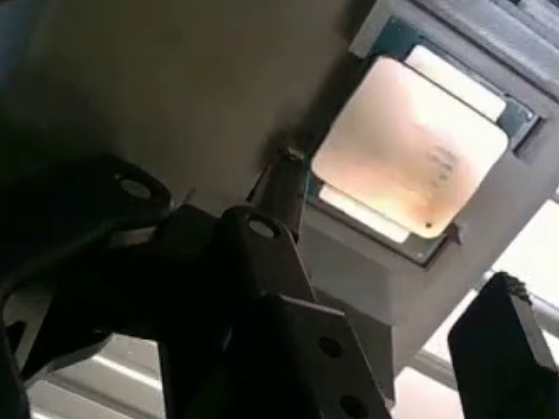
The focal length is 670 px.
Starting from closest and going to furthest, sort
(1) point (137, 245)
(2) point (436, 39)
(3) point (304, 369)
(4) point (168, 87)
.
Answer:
1. (3) point (304, 369)
2. (1) point (137, 245)
3. (2) point (436, 39)
4. (4) point (168, 87)

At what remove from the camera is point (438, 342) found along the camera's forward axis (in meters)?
0.227

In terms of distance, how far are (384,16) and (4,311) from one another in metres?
0.117

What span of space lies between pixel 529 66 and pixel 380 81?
4.2 centimetres

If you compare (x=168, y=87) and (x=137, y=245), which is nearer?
(x=137, y=245)

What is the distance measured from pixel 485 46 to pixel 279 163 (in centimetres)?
6.8

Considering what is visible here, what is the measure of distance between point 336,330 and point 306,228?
0.378ft

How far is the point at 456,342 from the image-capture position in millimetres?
146

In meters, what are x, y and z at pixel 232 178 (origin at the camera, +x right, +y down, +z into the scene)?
(-0.013, -0.009, 0.200)

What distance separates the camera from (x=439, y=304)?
0.694ft

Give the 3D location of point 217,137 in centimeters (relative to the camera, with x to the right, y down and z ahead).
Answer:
(-1.7, -2.0, 19.4)

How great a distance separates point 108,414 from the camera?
0.844 feet

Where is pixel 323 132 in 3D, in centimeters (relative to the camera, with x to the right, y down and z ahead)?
(1.2, -2.0, 17.8)

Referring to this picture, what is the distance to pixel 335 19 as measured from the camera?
17.6cm

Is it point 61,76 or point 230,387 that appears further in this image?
point 61,76

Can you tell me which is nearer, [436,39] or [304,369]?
[304,369]

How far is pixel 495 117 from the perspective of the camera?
0.558 ft

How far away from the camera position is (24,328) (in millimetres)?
87

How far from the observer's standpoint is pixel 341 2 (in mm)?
174

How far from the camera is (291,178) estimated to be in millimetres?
140

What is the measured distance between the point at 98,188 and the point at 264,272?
29 mm

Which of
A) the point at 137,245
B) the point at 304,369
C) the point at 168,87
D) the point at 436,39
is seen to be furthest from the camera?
the point at 168,87

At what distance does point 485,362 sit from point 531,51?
0.087 meters
